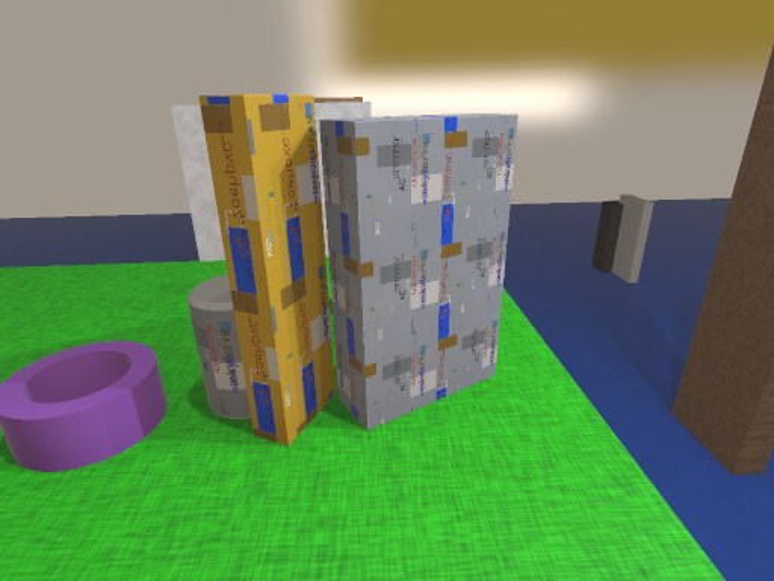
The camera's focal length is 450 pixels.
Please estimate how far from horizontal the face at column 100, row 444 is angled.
90°
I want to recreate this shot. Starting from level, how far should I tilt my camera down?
23°
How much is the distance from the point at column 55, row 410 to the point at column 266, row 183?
0.23 metres
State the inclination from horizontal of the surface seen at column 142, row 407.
90°
